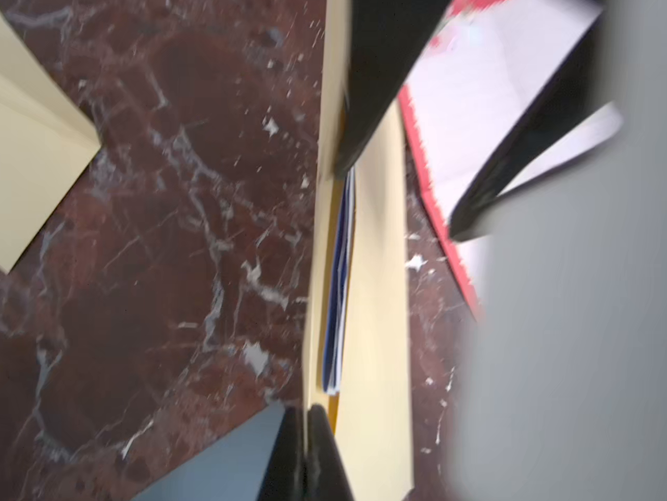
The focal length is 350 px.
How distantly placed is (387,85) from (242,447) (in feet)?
0.734

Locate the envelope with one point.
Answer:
[377,293]

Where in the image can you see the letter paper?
(339, 282)

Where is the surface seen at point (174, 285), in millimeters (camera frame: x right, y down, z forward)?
(-114, 23, 244)

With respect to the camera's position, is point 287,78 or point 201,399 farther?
point 287,78

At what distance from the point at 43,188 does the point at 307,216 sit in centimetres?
20.7

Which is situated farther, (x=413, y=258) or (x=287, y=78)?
(x=287, y=78)

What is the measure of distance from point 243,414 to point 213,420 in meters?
0.020

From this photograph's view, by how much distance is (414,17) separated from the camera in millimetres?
65

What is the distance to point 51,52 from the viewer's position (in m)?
0.274

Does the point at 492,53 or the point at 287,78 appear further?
the point at 287,78

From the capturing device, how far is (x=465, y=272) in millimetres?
244

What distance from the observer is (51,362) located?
237 mm

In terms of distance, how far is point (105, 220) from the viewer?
9.92 inches

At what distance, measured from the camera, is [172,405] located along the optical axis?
23.3cm

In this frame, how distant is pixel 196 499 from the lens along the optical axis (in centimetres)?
22.3

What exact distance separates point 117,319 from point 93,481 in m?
0.095

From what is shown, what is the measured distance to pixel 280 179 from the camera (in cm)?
25.6

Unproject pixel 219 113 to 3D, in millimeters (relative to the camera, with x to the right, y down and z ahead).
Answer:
(-90, -102, 264)
